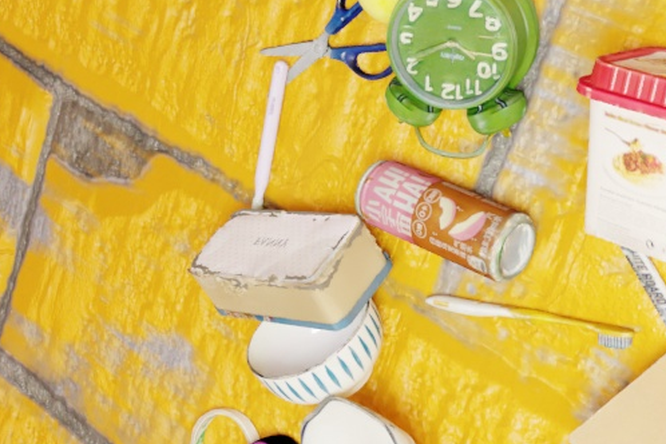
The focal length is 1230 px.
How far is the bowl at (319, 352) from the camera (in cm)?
103.5
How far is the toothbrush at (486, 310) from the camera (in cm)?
96.1
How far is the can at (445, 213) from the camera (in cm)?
97.8
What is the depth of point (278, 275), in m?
1.008
